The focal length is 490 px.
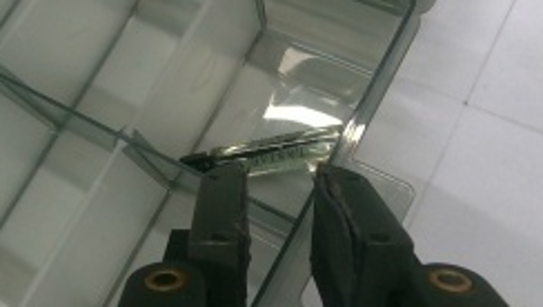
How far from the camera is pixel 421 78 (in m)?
0.162

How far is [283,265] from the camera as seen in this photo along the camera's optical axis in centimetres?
9.4

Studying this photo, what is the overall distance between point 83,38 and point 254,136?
0.067 m

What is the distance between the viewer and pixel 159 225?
0.153 metres

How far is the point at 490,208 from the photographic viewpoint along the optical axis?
146 millimetres

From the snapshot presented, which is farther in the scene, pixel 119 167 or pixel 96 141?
pixel 96 141

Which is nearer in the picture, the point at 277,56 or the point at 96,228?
the point at 96,228

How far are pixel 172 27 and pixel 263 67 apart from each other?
0.125 ft

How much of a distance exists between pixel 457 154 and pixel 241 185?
0.281ft

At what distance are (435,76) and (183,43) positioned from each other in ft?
0.271

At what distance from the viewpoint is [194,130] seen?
6.10 inches

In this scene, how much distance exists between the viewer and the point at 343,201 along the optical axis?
0.083 m

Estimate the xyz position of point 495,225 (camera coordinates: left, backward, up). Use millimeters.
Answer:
(-65, -144, -21)

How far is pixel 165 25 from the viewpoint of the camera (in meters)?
0.178

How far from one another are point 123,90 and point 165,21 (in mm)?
30

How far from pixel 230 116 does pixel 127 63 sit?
1.75 inches

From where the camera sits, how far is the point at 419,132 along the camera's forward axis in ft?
0.511

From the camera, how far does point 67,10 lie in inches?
5.94

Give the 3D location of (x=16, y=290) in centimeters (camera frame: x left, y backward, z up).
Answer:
(8.4, -15.2, -4.5)

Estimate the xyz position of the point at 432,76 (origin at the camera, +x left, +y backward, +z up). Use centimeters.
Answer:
(-5.1, -16.1, 2.4)

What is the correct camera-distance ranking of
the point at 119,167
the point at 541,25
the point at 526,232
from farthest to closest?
the point at 541,25
the point at 526,232
the point at 119,167

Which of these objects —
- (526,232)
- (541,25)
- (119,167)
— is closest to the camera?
(119,167)
